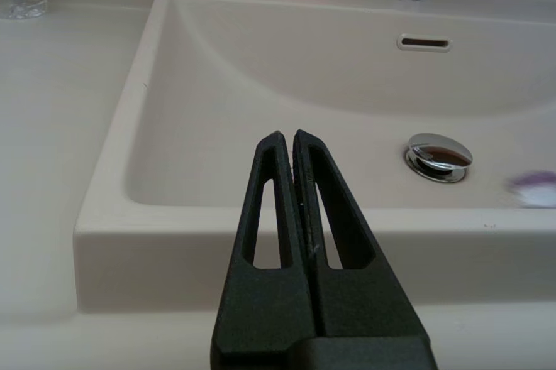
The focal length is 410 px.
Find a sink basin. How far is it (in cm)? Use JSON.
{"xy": [261, 61], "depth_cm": 48.8}
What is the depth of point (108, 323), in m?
0.201
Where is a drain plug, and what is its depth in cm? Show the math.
Location: (438, 157)
Endpoints: (407, 148), (467, 168)
Apparent span = √((467 − 407)² + (168 − 148)²) = 63 px
Actual span ≈ 6.5 cm
Depth = focal length × actual span ÷ apparent span = 410 × 6.5 ÷ 63 = 42.3 cm
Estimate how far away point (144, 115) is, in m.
0.246
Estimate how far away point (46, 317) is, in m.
0.206
